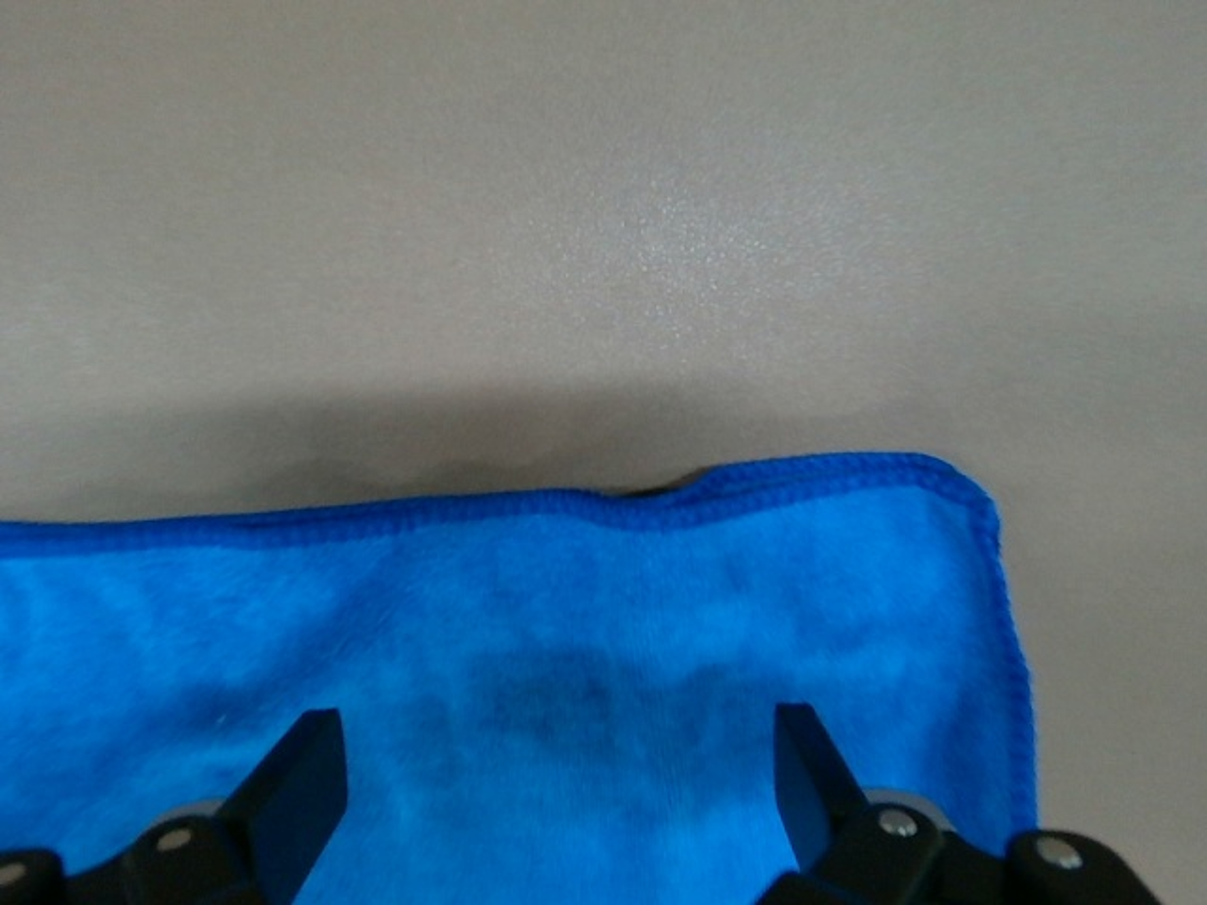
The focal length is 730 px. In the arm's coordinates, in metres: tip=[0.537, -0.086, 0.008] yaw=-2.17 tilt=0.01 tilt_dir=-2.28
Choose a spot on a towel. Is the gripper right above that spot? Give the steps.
Towel: at (555, 670)
Going straight down, the gripper lands at: (561, 699)
Error right in the picture ≈ -0.001 m
Error up in the picture ≈ 0.008 m
Picture right, in the arm's axes = (cos(yaw), sin(yaw)) = (cos(-2.17), sin(-2.17)) = (-0.564, -0.826)
Picture up, in the arm's axes = (-sin(yaw), cos(yaw)) = (0.826, -0.564)
Move = error right * picture right + error up * picture up = -0.001 * (-0.564, -0.826) + 0.008 * (0.826, -0.564) = (0.007, -0.004) m
Target = tip + move = (0.537, -0.086) + (0.007, -0.004) = (0.544, -0.090) m
Length of the move = sqrt(0.007^2 + (-0.004)^2) = 0.008 m
Lined up (within 0.02 m)? 0.008 < 0.02, so yes
